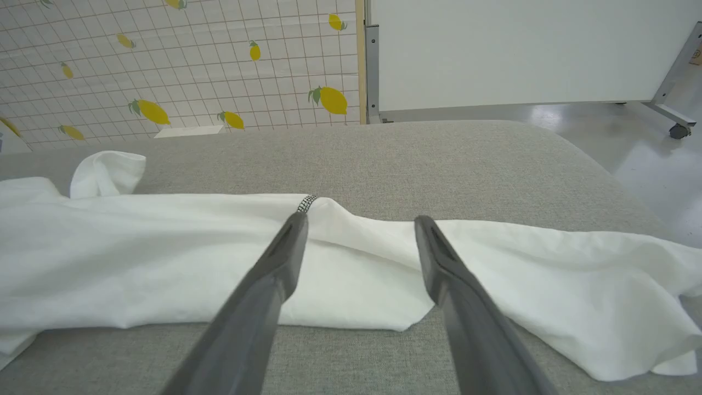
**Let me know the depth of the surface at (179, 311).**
The surface at (179, 311) is at a depth of 0.176 metres.

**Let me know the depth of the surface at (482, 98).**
The surface at (482, 98) is at a depth of 0.999 metres.

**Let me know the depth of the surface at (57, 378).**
The surface at (57, 378) is at a depth of 0.150 metres.

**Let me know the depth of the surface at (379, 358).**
The surface at (379, 358) is at a depth of 0.155 metres.

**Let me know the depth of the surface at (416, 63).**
The surface at (416, 63) is at a depth of 0.915 metres.

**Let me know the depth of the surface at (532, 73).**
The surface at (532, 73) is at a depth of 0.935 metres.

